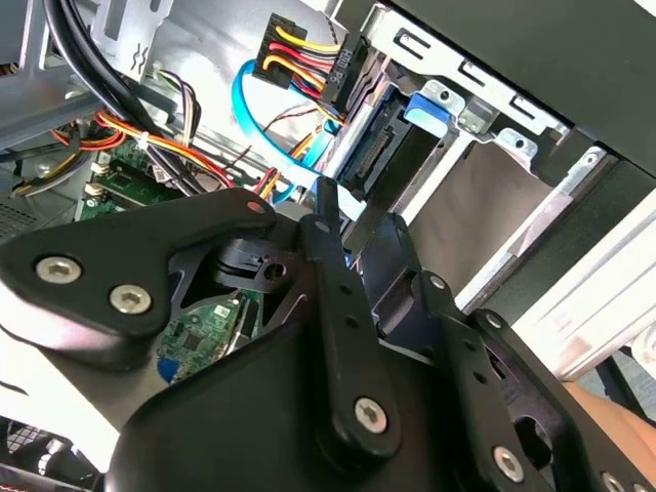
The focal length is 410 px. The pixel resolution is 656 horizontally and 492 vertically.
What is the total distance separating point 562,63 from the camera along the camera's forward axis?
128 millimetres

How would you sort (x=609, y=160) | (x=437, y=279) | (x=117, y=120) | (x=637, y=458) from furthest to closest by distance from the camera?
(x=637, y=458) → (x=117, y=120) → (x=609, y=160) → (x=437, y=279)

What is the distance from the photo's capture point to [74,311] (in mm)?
61

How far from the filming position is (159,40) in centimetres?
29.0

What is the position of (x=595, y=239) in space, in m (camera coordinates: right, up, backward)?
(0.105, 0.002, -0.158)

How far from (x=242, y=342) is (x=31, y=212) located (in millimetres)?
195

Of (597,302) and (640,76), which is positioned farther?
(597,302)

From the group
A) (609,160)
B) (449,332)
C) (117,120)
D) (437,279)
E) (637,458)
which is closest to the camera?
(449,332)

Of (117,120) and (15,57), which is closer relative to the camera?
(117,120)

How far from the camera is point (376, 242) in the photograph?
0.151 metres

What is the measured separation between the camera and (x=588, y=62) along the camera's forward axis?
0.127 m

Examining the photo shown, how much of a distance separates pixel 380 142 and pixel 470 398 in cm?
11.4

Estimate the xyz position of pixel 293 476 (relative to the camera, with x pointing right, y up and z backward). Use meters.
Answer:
(-0.005, -0.034, -0.058)

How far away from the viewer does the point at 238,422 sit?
0.062 m

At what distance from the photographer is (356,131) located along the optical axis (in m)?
0.169

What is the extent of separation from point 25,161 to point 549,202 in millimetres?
379

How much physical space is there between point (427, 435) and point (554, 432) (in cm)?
3.7

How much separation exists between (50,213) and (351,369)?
1.132ft

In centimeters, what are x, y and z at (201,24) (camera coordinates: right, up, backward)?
(-8.8, 15.5, -28.3)

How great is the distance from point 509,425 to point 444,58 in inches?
4.39

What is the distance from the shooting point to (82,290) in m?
0.065

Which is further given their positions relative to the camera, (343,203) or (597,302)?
(597,302)

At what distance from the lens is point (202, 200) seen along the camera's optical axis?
4.00 inches
